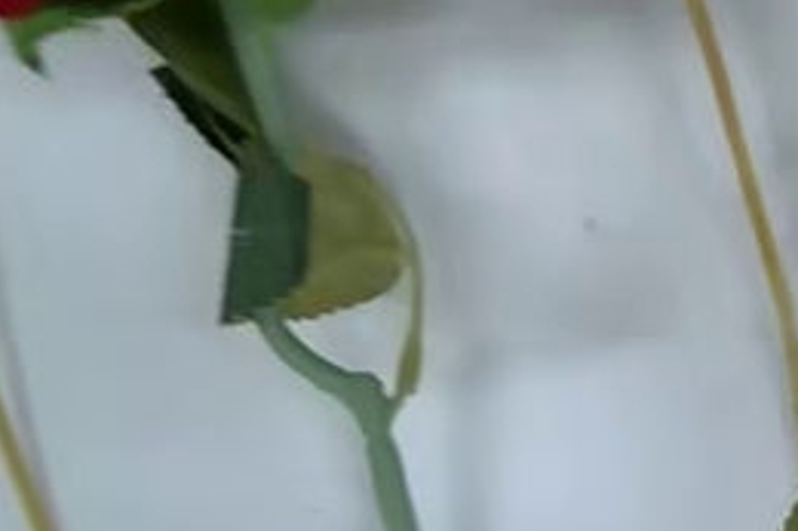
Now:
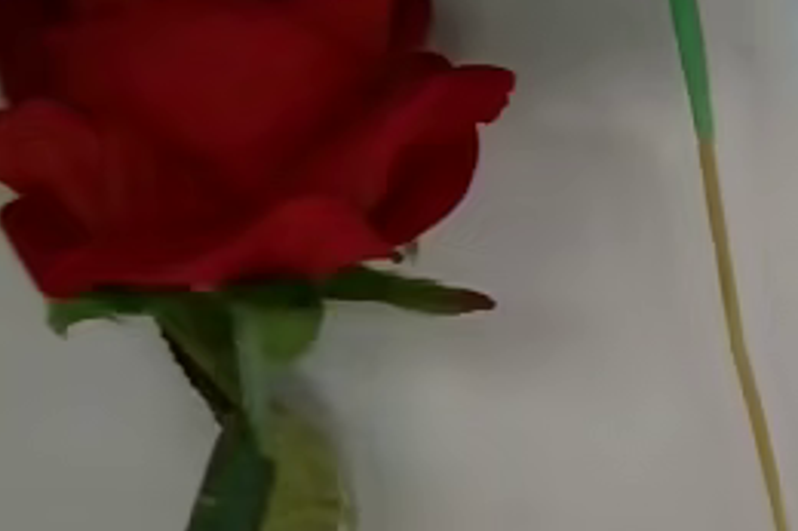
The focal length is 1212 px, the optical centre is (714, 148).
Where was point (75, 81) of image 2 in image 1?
out of view
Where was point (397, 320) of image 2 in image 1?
[418, 26]
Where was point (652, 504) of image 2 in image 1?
[741, 184]
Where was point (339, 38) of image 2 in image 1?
out of view
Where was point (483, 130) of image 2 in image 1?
out of view
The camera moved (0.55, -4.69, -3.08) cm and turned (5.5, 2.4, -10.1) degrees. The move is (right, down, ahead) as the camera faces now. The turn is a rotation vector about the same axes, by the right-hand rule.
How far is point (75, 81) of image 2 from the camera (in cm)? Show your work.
Same point in image 1: out of view, so can't triangulate
Estimated depth ≈ 18.3 cm
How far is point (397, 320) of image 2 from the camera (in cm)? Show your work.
Same point in image 1: (418, 26)
Lens distortion: small
Corrected for the turn = (418, 26) rotated by (-5.5, -2.4, 10.1) degrees = (382, 87)
Shift in y = 87 - 320 = -233 px
Pixels from centre = 87 - 148 = -61 px
Depth = (focal length * move down - pixels from centre * move ahead) / shift = (1212 * (-4.69) - (-61) * (-3.08)) / (-233) = (-5684.28 - 187.88) / (-233) = -5872.16 / (-233) = 25.2 cm
